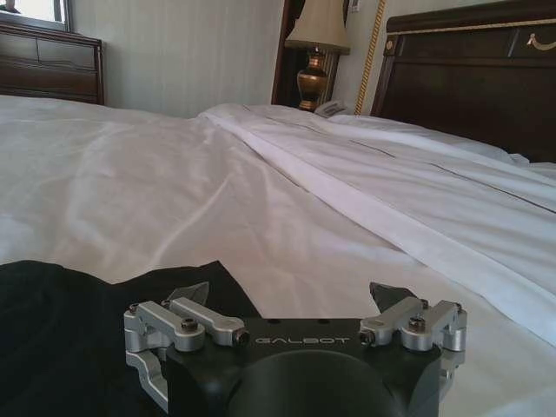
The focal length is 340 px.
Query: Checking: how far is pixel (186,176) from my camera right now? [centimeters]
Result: about 62.2 centimeters
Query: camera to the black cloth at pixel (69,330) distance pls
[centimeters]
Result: about 24.0 centimeters
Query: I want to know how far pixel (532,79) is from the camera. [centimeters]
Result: about 122.5 centimeters
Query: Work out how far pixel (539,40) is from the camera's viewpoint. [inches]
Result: about 47.3 inches
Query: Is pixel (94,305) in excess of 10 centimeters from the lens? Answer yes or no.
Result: yes
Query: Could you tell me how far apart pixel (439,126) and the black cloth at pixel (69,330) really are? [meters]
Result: about 1.718 meters
